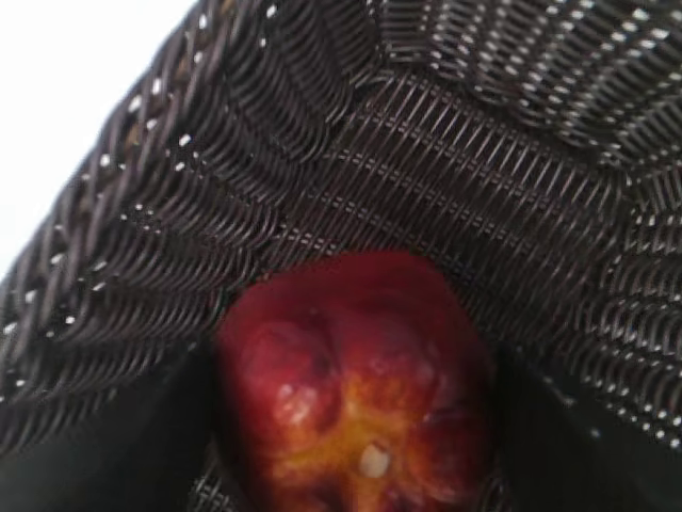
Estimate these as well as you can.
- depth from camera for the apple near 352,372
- It's roughly 0.098 meters from the lens.
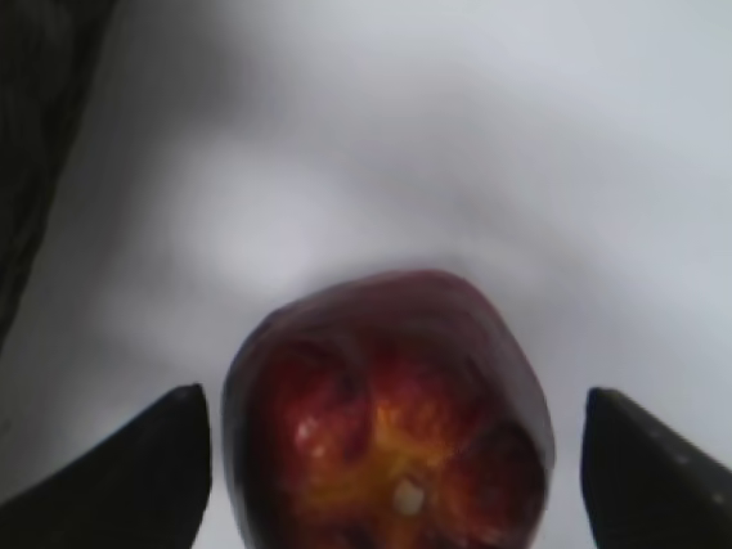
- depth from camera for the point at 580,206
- It's roughly 0.166 meters from the lens.
